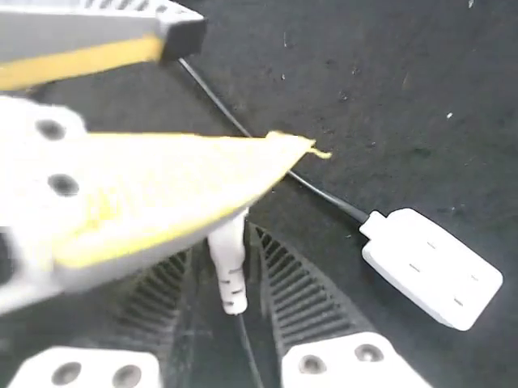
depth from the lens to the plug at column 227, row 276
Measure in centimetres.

approx. 11.7 cm

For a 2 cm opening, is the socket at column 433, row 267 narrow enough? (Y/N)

N

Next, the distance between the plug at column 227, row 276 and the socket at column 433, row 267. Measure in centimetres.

approx. 8.6 cm

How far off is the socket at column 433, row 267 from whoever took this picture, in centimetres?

approx. 14.9 cm

